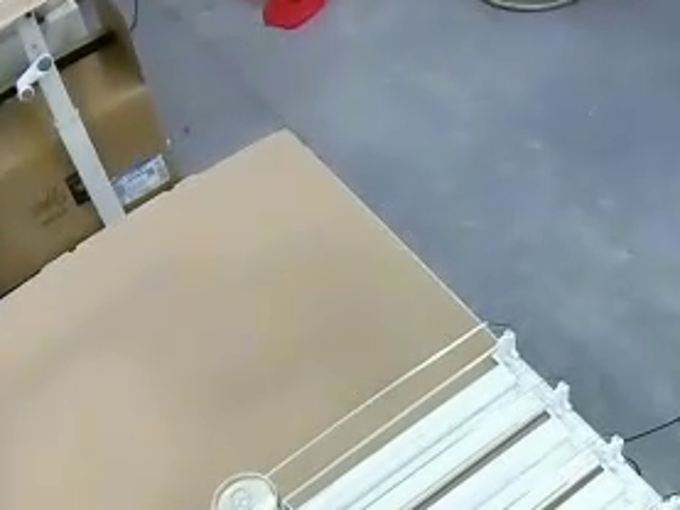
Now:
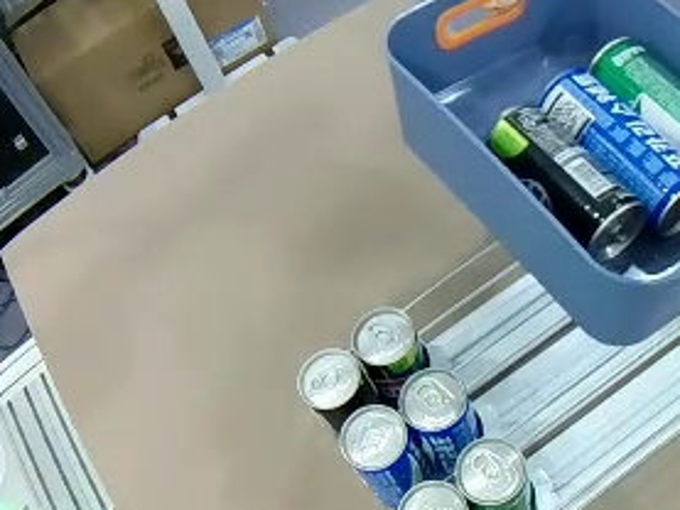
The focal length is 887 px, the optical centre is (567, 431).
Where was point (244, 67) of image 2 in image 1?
[145, 204]
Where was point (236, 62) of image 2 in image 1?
[138, 200]
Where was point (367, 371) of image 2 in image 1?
out of view
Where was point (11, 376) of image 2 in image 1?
out of view
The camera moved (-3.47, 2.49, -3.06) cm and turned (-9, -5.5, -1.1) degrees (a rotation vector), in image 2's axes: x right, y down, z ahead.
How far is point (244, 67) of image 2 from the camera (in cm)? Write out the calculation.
In image 1: (145, 204)
Lens distortion: too large to triangulate
Depth ≈ 206.6 cm
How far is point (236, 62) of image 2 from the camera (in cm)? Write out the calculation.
In image 1: (138, 200)
Lens distortion: too large to triangulate
Depth ≈ 205.2 cm
